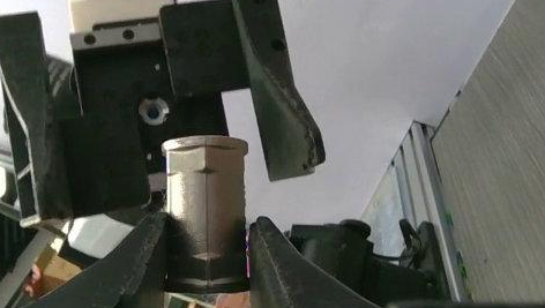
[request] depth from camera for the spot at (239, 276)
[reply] About 134 mm.
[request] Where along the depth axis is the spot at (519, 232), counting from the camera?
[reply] About 419 mm.
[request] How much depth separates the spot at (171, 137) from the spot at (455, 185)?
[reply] About 304 mm.
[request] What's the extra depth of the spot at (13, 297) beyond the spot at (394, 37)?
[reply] About 3473 mm.
